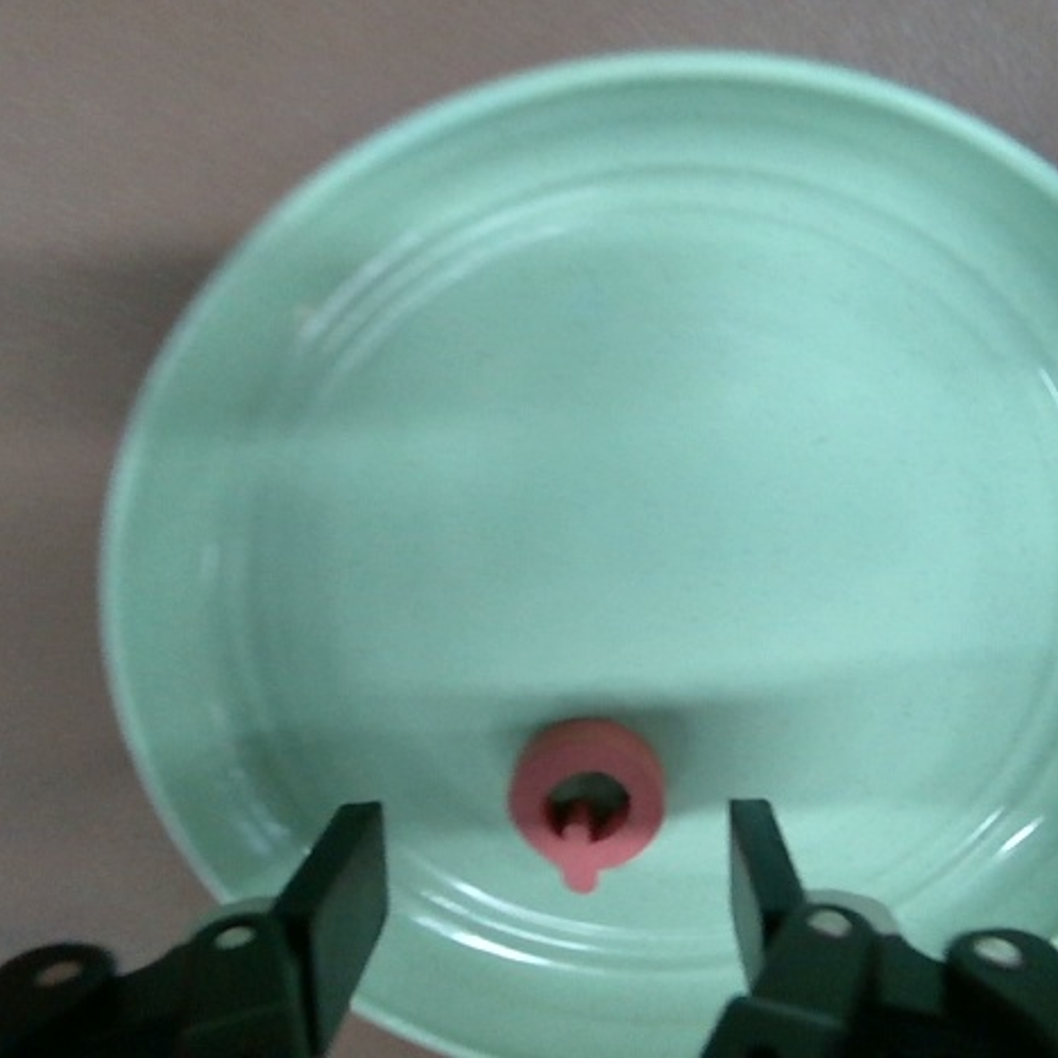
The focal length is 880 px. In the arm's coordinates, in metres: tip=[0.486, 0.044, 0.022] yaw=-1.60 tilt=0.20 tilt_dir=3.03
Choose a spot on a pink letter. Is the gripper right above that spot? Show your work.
Pink letter: pixel (590, 800)
Going straight down, the gripper lands at: (559, 791)
Error right in the picture ≈ 0.006 m
Error up in the picture ≈ -0.005 m
Picture right, in the arm's axes = (cos(yaw), sin(yaw)) = (cos(-1.60), sin(-1.60)) = (-0.029, -1.000)
Picture up, in the arm's axes = (-sin(yaw), cos(yaw)) = (1.000, -0.029)
Move = error right × picture right + error up × picture up = 0.006 × (-0.029, -1.000) + (-0.005) × (1.000, -0.029) = (-0.005, -0.006) m
Target = tip + move = (0.486, 0.044) + (-0.005, -0.006) = (0.481, 0.038) m
Length of the move = √((-0.005)² + (-0.006)²) = 0.008 m
Lined up (within 0.02 m)? 0.008 < 0.02, so yes
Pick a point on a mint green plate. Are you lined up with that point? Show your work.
Mint green plate: pixel (676, 266)
Going straight down, the gripper lands at: (559, 791)
Error right in the picture ≈ 0.022 m
Error up in the picture ≈ 0.102 m
Picture right, in the arm's axes = (cos(yaw), sin(yaw)) = (cos(-1.60), sin(-1.60)) = (-0.029, -1.000)
Picture up, in the arm's axes = (-sin(yaw), cos(yaw)) = (1.000, -0.029)
Move = error right × picture right + error up × picture up = 0.022 × (-0.029, -1.000) + 0.102 × (1.000, -0.029) = (0.101, -0.025) m
Target = tip + move = (0.486, 0.044) + (0.101, -0.025) = (0.587, 0.019) m
Length of the move = √(0.101² + (-0.025)²) = 0.104 m
Lined up (within 0.02 m)? 0.104 ≥ 0.02, so no
